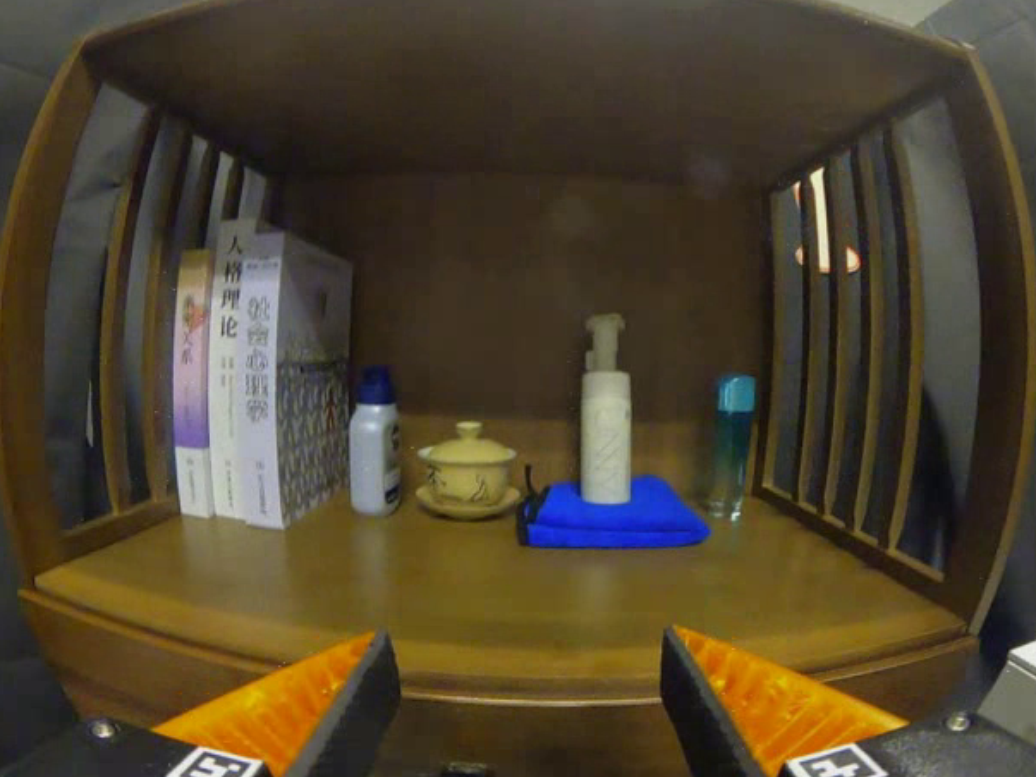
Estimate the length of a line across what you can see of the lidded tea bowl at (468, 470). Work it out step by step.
Physical size ~ 7.1 cm
Edge pixels: (423, 474), (512, 467)
Apparent size = sqrt((512 - 423)**2 + (474 - 467)**2) = 89 px
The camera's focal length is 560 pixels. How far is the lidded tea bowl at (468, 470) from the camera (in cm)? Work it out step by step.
Depth = focal length * physical size / apparent size = 560 * 7.1 / 89 = 44.7 cm
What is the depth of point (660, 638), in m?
0.256
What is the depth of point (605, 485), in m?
0.468
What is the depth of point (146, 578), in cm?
27.0
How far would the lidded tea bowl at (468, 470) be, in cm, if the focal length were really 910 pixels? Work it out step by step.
Depth = focal length * physical size / apparent size = 910 * 7.1 / 89 = 72.6 cm
